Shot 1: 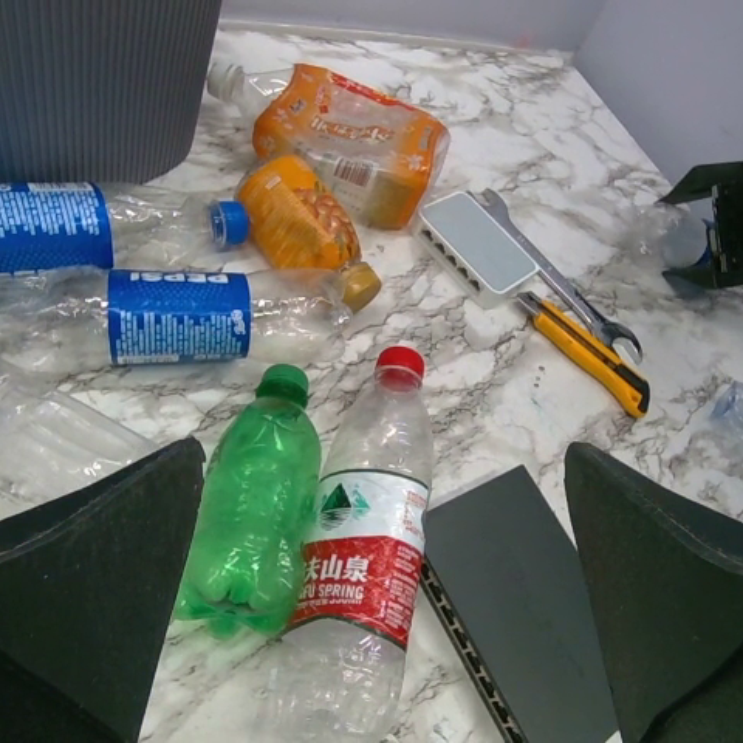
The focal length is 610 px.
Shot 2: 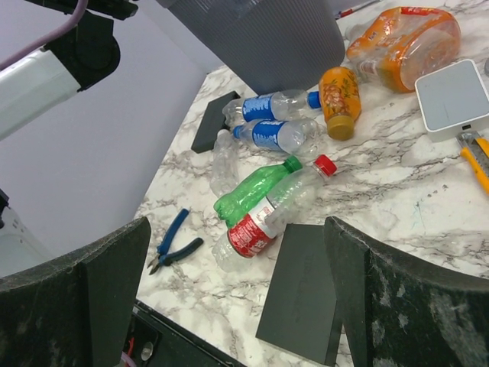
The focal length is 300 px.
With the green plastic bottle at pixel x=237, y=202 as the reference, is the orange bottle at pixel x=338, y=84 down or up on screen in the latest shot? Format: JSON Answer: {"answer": "up"}
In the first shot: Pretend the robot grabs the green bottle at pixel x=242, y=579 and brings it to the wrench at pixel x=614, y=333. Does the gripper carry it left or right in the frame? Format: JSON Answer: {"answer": "right"}
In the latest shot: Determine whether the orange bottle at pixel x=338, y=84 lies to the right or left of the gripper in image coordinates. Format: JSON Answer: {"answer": "right"}
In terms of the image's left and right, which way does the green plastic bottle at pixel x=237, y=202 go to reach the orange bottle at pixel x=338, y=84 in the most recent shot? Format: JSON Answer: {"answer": "right"}
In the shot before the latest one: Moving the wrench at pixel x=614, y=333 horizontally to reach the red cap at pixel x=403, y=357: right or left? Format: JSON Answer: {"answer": "left"}
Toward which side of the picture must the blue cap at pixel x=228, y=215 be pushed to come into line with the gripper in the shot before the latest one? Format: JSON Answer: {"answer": "right"}
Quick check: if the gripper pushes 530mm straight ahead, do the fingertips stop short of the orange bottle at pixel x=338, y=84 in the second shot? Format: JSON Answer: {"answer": false}
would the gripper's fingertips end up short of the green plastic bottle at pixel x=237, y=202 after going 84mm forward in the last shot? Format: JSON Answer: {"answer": true}
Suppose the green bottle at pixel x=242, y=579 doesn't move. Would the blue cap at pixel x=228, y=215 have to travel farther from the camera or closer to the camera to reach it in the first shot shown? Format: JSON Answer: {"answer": "closer"}
